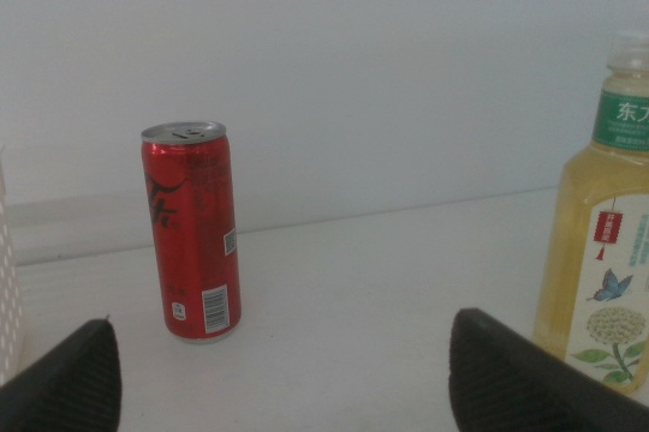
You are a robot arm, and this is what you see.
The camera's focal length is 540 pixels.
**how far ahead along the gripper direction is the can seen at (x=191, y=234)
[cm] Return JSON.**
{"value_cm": 20.8}

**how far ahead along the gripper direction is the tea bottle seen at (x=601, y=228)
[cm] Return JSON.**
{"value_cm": 16.2}

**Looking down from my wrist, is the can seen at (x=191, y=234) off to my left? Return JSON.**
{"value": true}

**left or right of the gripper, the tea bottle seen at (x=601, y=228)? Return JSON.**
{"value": "right"}

